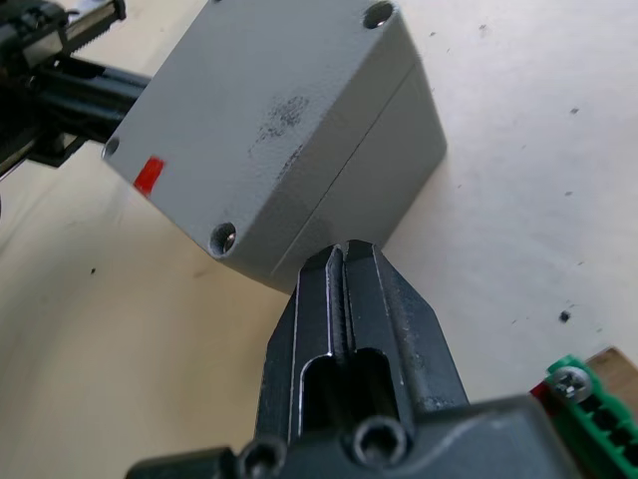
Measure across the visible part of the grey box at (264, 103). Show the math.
Actual span ≈ 9.3 cm
Edge pixels: (179, 43), (408, 205)
Apparent span = √((408 - 179)² + (205 - 43)²) = 281 px
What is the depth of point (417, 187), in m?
0.132
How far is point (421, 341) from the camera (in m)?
0.063
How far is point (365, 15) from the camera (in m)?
0.088
